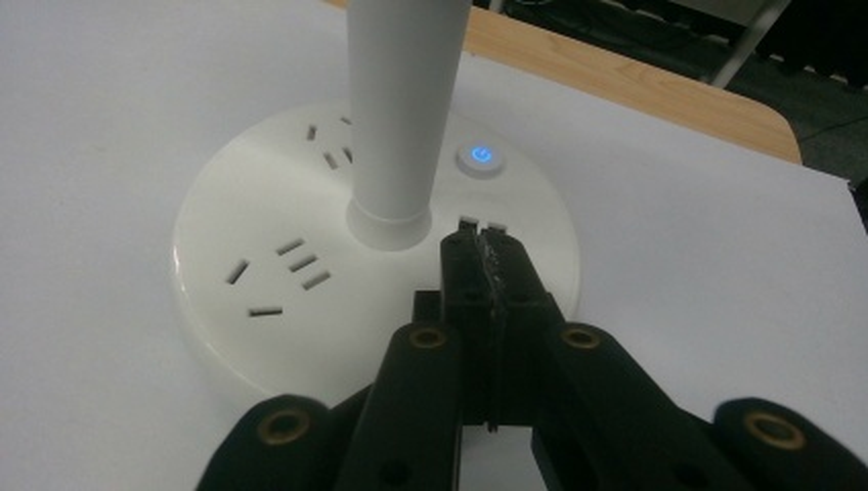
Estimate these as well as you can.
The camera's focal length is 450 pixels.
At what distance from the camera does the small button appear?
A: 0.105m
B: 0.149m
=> B
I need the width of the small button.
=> 0.016m.
